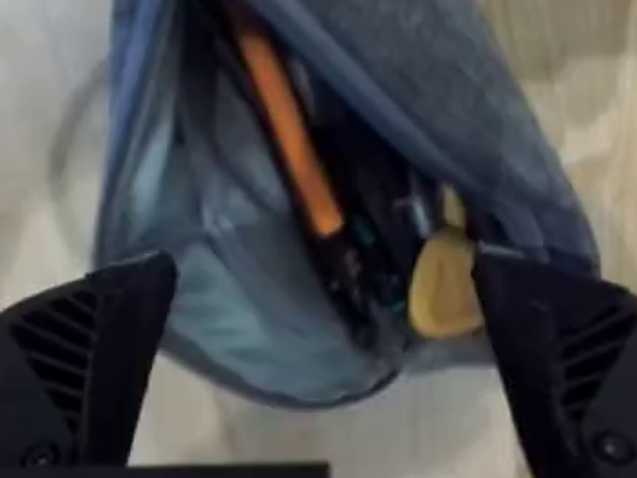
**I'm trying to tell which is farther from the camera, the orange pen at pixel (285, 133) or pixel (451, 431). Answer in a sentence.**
Checking the orange pen at pixel (285, 133) against pixel (451, 431), the farther from the camera turns out to be pixel (451, 431).

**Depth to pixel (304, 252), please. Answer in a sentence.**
Pixel (304, 252) sits 23.8 cm from the camera.

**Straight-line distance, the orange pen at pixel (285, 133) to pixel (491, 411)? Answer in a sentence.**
Going straight from the orange pen at pixel (285, 133) to pixel (491, 411) covers 17.4 cm.

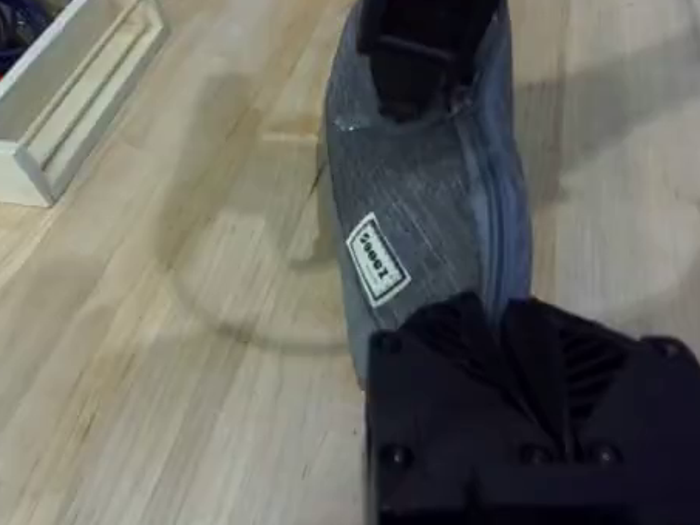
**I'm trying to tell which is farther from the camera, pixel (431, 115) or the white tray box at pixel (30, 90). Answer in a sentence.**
Checking pixel (431, 115) against the white tray box at pixel (30, 90), the farther from the camera turns out to be the white tray box at pixel (30, 90).

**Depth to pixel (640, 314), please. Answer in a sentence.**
Pixel (640, 314) sits 26.4 cm from the camera.

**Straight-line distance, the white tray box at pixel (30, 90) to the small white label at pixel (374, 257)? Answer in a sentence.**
Going straight from the white tray box at pixel (30, 90) to the small white label at pixel (374, 257) covers 25.2 cm.

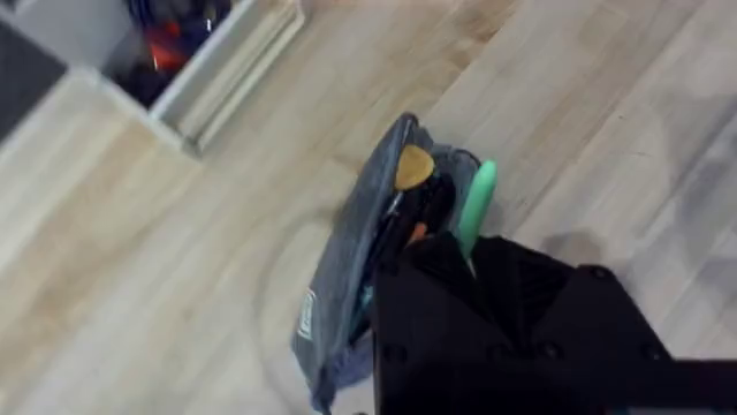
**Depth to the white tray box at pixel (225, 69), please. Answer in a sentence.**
The white tray box at pixel (225, 69) sits 40.6 cm from the camera.

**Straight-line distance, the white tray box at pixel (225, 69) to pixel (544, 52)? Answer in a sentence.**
Going straight from the white tray box at pixel (225, 69) to pixel (544, 52) covers 31.2 cm.

